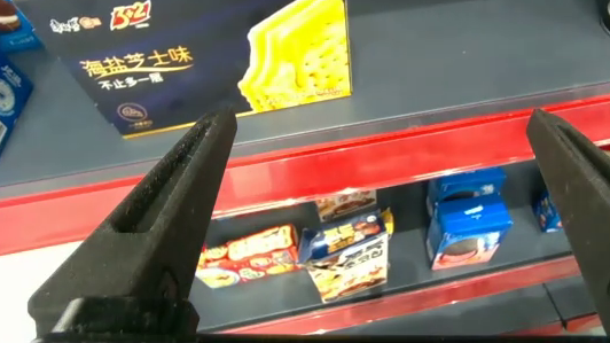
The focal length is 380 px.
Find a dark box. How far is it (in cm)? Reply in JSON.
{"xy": [203, 33], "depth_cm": 21.1}
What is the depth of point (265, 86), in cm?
24.9
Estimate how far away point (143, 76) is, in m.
0.23
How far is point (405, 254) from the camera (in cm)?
61.7
